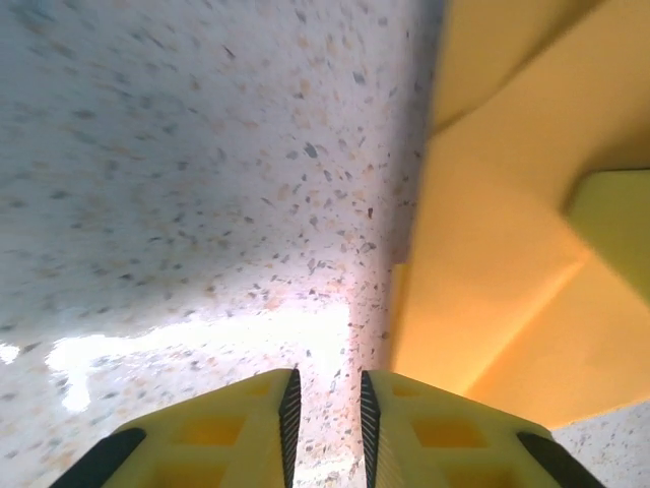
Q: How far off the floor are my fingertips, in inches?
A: 1.6 inches
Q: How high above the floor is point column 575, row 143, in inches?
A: 1.6 inches
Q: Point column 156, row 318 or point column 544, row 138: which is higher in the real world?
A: point column 544, row 138
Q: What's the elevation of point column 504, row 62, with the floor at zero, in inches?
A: 1.2 inches
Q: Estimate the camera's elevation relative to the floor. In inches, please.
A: 4.5 inches
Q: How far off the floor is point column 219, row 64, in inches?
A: 0.0 inches
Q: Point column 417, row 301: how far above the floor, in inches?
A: 0.6 inches
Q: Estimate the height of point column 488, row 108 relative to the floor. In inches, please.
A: 1.1 inches
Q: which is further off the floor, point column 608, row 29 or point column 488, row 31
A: point column 608, row 29
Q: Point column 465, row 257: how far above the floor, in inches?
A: 0.9 inches
